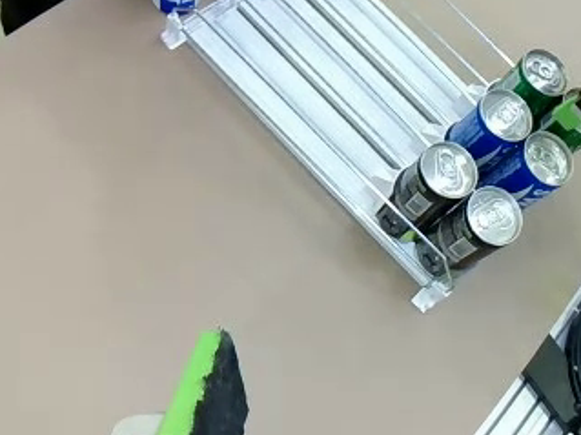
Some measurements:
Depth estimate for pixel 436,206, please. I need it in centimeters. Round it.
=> 54cm
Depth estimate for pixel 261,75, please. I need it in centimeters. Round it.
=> 66cm
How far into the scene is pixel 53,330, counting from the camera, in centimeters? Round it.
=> 54cm
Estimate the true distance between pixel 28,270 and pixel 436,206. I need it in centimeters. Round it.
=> 36cm
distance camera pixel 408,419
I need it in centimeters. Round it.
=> 58cm
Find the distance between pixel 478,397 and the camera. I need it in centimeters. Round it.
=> 60cm
